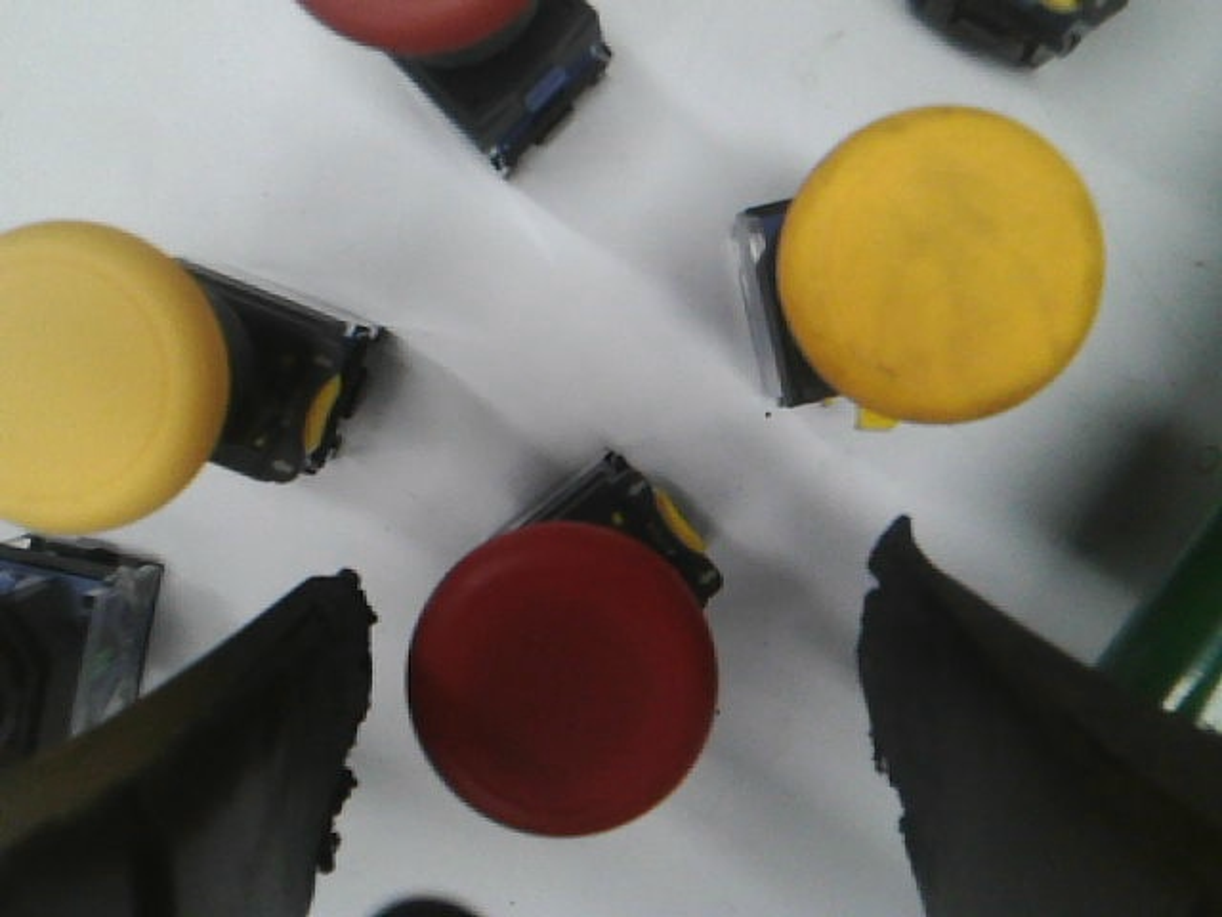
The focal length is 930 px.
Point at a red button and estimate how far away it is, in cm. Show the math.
Position in the image: (564, 677)
Endpoints: (481, 545), (677, 787)
Span in the image = sqrt((677 - 481)^2 + (787 - 545)^2) = 311 px
Real span ≈ 3.8 cm
Depth = focal length * real span / span in the image = 930 * 3.8 / 311 = 11.4 cm
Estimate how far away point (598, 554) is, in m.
0.114
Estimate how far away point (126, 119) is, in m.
0.186
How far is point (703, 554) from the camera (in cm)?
15.1
